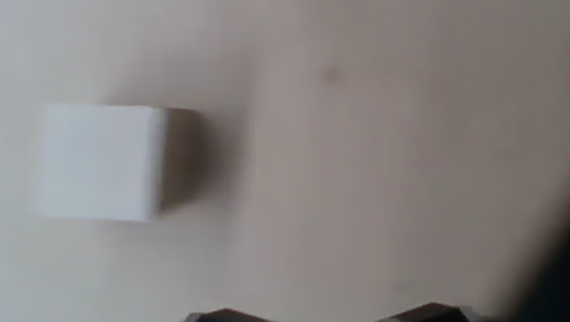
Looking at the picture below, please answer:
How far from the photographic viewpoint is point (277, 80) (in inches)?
14.34

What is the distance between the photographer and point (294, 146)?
36.4cm

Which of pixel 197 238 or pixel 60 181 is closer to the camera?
pixel 60 181

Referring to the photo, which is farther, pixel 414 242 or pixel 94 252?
pixel 94 252

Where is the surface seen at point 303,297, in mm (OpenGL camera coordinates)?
(11, -78, -367)

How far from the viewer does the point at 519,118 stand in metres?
0.345

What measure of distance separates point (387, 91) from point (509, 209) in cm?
9.5

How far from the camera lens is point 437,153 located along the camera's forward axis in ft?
1.156

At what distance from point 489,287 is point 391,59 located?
0.459 feet

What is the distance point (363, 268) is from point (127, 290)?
139 millimetres

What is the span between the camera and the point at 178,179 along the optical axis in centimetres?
37.3

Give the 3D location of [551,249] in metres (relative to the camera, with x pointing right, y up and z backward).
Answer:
(0.146, -0.049, -0.338)

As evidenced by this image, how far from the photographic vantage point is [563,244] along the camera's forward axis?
33.3cm

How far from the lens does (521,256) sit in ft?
1.136

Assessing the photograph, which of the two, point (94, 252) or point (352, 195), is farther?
point (94, 252)

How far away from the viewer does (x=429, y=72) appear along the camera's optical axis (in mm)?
351

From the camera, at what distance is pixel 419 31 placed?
35.1 centimetres

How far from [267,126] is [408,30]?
0.322 feet

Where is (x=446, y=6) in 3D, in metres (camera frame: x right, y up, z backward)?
(0.091, 0.088, -0.349)

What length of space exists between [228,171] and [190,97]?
0.159ft

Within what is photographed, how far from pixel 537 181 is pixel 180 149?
20.3cm
